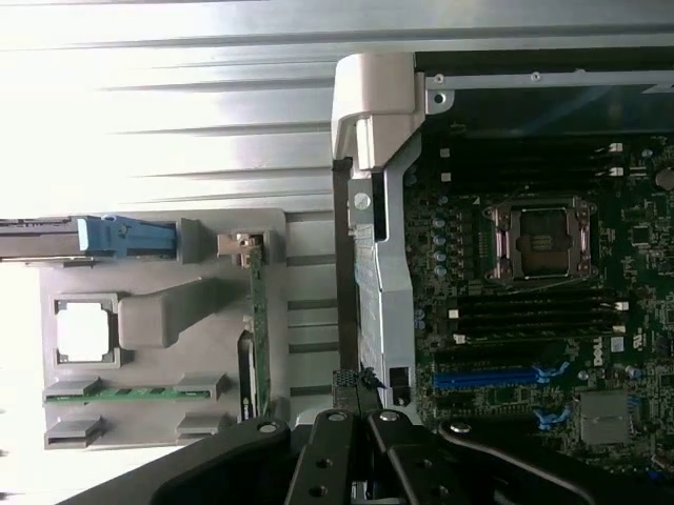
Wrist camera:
point (78, 378) distance to camera	363 mm
depth reading for point (381, 448)	93 mm
point (354, 36) observed depth	369 mm
point (55, 82) depth	366 mm
distance from point (354, 36) to point (427, 20)	67 mm
3D dist point (55, 82) to point (381, 448)	427 mm
